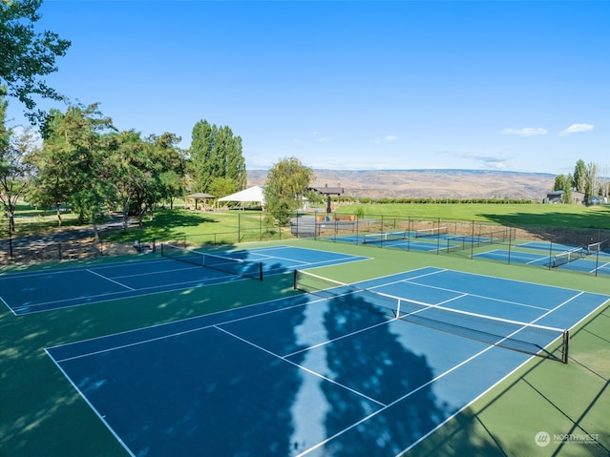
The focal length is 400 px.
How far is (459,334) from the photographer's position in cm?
1361

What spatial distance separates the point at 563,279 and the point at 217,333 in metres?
20.4

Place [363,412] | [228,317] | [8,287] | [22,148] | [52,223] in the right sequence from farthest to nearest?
[52,223]
[22,148]
[8,287]
[228,317]
[363,412]

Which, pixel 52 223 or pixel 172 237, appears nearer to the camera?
pixel 172 237

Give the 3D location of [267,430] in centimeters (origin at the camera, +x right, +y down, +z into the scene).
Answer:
(-73, 395, 787)

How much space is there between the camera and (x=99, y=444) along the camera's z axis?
741 cm

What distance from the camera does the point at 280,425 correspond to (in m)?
8.06

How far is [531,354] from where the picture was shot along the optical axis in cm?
1190

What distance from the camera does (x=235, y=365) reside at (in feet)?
35.6

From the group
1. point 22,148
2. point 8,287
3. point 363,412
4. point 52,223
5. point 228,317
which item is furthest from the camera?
point 52,223

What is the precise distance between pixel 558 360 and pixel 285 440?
8500 mm

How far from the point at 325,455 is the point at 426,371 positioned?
4.48 metres

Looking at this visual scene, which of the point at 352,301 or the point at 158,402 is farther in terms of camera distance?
the point at 352,301

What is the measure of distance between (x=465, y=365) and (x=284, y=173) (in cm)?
5480

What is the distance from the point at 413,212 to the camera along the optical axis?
239ft

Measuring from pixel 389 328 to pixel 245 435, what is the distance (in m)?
7.44

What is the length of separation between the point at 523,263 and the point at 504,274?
5.14m

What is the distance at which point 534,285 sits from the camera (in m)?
21.4

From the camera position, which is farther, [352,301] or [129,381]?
[352,301]

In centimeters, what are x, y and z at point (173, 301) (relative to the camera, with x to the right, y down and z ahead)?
(-571, 315, 1748)

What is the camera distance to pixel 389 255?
103 feet

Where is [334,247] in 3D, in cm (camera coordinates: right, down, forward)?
(261, 169, 3557)

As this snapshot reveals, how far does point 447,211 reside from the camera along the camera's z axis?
241 ft
